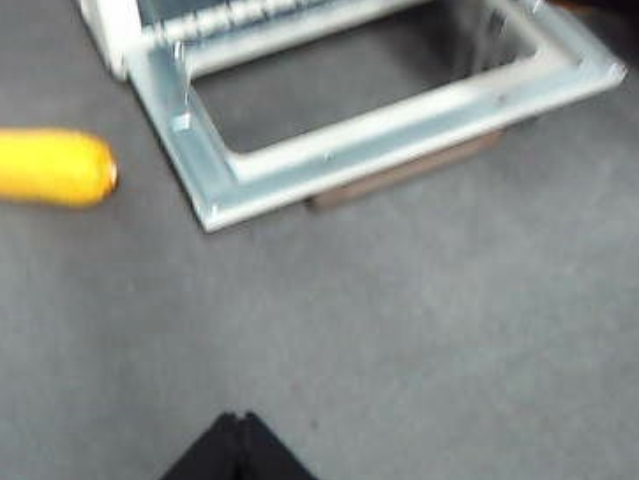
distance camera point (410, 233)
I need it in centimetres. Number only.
52.1
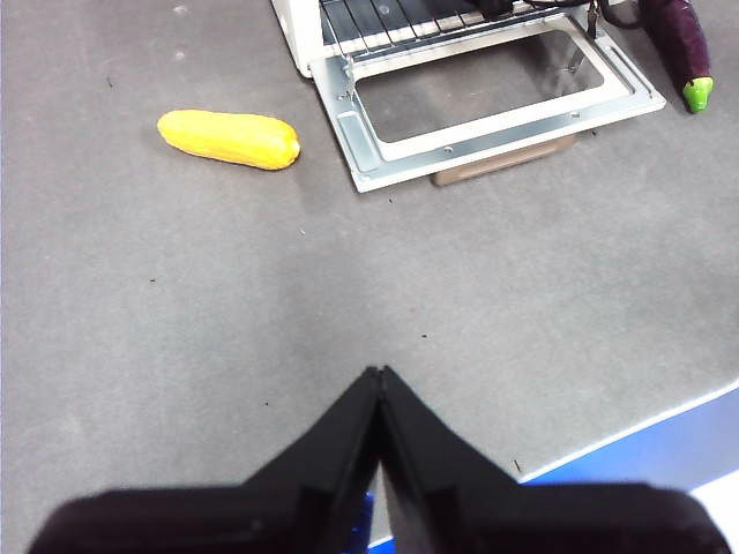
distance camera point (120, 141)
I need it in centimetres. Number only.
51.2
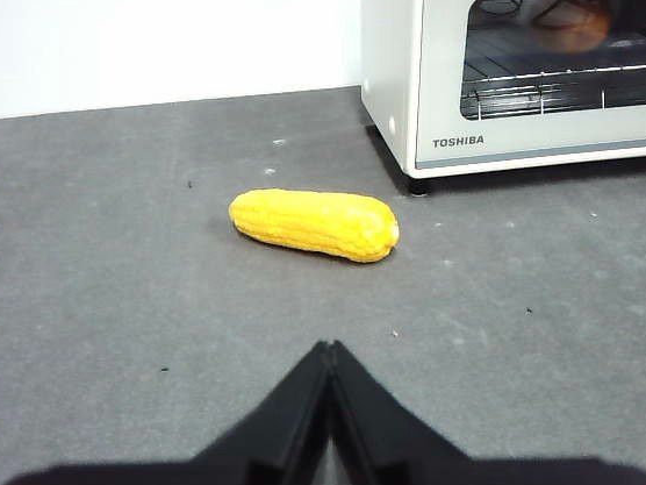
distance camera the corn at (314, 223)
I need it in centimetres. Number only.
36.4
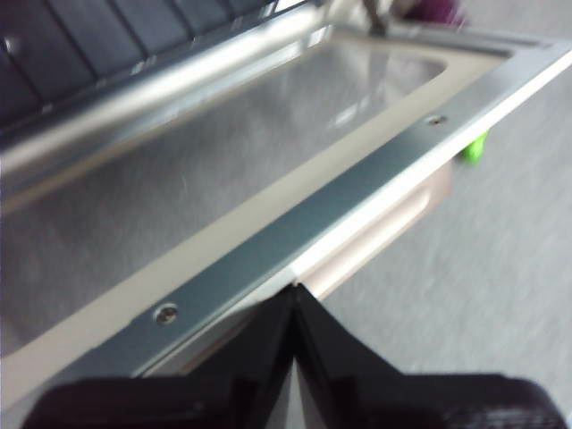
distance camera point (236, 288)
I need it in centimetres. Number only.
12.0
